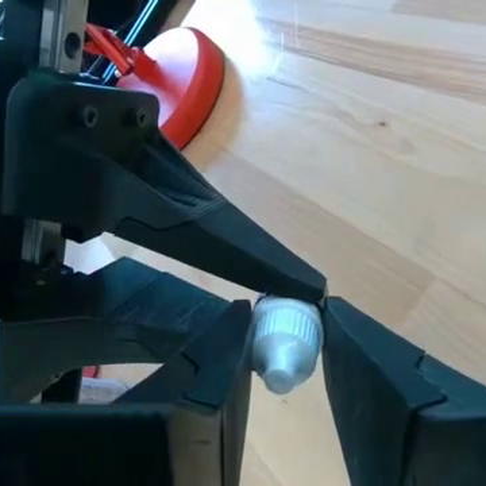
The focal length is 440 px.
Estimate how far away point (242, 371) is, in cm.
7.8
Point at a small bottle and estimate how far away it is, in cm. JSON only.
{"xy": [285, 317], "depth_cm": 9.8}
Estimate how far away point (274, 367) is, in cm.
9.2
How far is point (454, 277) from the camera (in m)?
0.22
